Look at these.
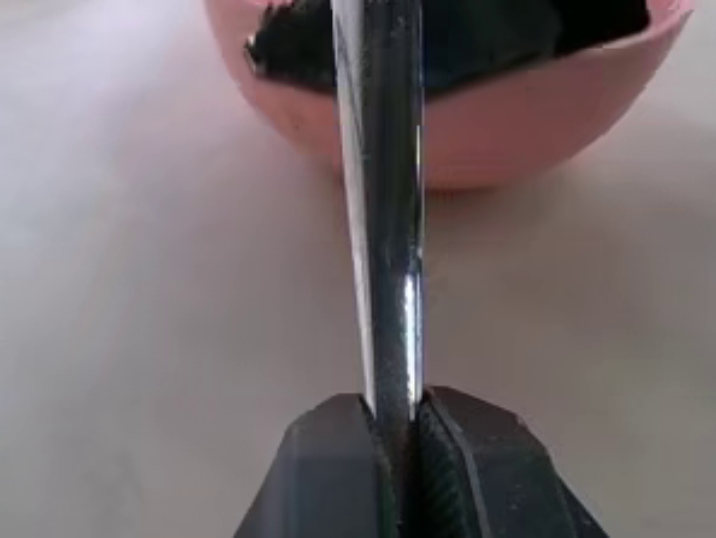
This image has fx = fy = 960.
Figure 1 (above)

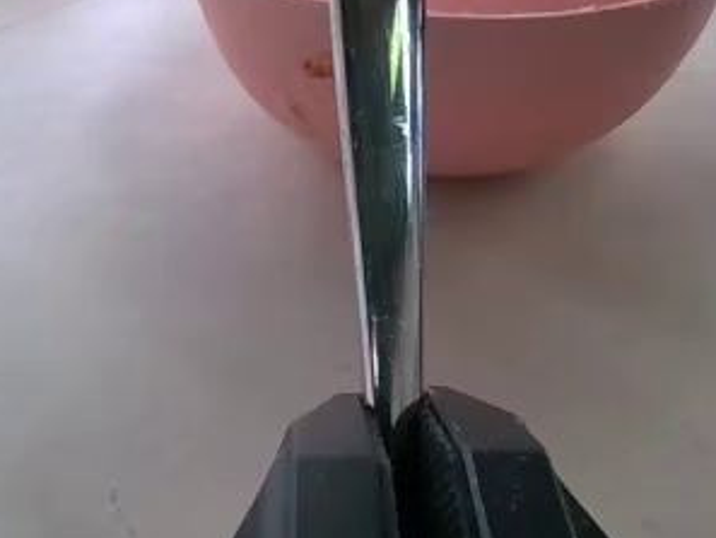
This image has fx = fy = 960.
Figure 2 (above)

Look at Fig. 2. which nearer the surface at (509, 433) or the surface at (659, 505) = The surface at (509, 433)
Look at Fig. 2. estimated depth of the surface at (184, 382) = 18.1 cm
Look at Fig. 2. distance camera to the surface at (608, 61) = 19.5 cm
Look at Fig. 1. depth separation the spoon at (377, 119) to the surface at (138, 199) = 14.2 cm
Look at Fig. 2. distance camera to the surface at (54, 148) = 25.1 cm
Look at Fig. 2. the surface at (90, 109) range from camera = 26.8 cm
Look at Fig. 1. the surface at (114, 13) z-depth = 33.9 cm
